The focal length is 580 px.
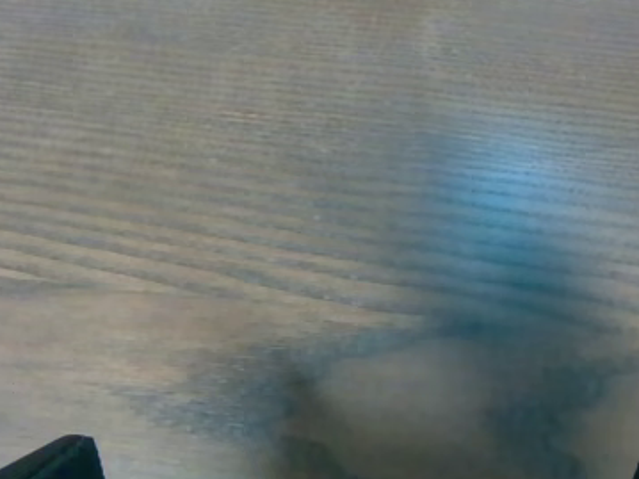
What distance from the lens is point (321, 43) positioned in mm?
260

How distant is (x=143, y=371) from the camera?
0.20 meters

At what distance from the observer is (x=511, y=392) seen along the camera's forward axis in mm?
183

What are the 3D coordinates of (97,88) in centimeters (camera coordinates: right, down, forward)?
(-9.5, -6.5, 25.8)

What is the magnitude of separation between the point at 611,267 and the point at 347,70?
0.440ft

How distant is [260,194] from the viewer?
226 millimetres

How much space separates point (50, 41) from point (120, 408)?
175 mm

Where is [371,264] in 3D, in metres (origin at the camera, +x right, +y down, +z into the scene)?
(0.019, 0.009, 0.208)

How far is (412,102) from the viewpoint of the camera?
0.24m

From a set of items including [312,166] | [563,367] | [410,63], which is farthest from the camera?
[410,63]

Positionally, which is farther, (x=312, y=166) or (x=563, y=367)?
(x=312, y=166)

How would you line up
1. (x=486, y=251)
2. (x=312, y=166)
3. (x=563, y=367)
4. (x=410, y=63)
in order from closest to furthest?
1. (x=563, y=367)
2. (x=486, y=251)
3. (x=312, y=166)
4. (x=410, y=63)

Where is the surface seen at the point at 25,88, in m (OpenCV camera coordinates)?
(-0.126, -0.065, 0.261)

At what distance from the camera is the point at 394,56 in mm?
253

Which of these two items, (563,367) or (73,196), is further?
(73,196)

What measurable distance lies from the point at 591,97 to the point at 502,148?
0.05m

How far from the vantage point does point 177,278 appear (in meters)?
0.21

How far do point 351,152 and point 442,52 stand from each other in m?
0.07

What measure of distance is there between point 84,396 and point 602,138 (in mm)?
215

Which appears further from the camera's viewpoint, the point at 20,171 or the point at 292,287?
the point at 20,171

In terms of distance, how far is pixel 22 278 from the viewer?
0.22 meters

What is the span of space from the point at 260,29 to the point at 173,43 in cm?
3.9

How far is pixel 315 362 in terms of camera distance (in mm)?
194
